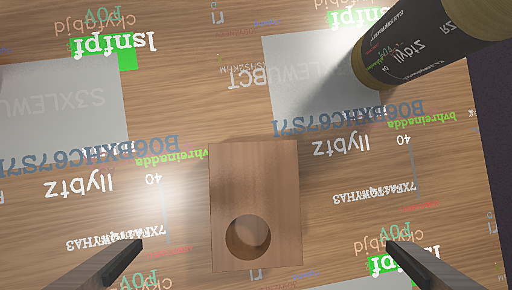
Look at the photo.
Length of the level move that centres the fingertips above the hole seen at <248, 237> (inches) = 0.7
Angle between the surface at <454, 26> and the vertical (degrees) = 2
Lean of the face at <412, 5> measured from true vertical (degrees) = 0
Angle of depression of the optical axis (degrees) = 86
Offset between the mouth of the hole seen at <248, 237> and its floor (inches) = 0.5
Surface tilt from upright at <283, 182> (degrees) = 90
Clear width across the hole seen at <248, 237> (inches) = 1.1
